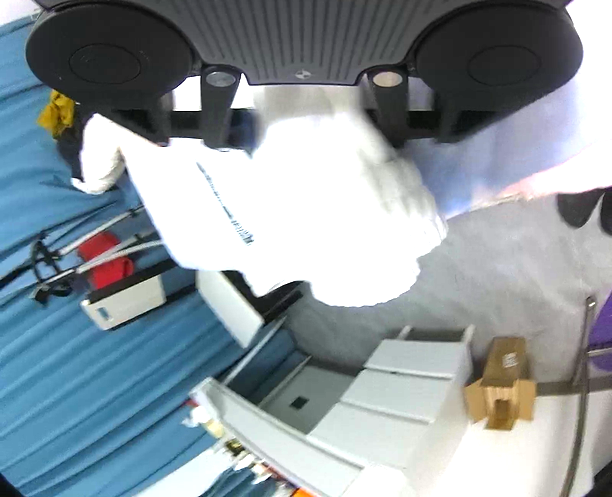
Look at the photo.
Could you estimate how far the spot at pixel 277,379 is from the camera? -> approximately 169.9 cm
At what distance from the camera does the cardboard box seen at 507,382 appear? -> approximately 65.2 cm
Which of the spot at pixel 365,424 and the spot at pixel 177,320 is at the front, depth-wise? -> the spot at pixel 365,424
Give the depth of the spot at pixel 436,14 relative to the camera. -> approximately 3.9 cm
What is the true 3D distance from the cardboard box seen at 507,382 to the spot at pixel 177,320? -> approximately 159.0 cm
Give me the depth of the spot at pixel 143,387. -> approximately 124.1 cm
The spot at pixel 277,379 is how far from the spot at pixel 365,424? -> approximately 106.1 cm
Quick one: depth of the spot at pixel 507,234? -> approximately 71.7 cm
